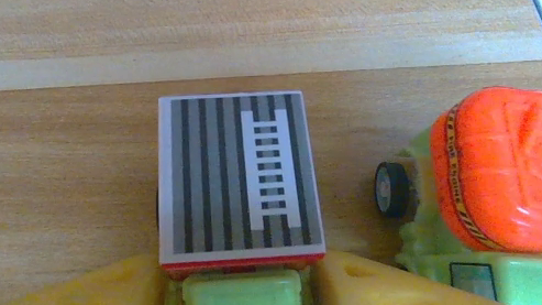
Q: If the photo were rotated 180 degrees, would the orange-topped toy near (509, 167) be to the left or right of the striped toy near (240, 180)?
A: left
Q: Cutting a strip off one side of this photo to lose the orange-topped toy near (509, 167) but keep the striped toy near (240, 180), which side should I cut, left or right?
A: right
